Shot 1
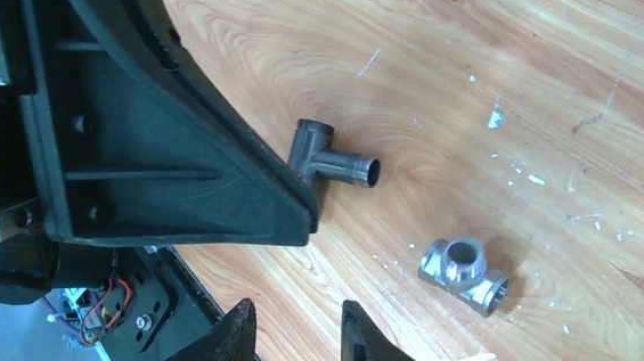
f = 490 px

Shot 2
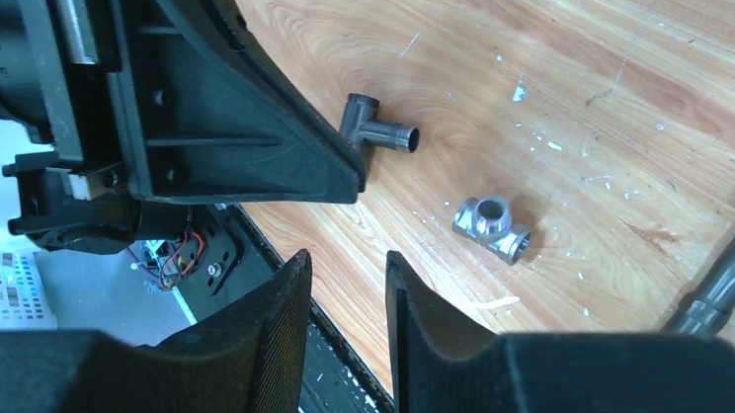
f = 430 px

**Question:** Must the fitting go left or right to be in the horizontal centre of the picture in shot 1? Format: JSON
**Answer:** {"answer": "left"}

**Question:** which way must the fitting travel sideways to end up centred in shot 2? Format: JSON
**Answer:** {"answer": "left"}

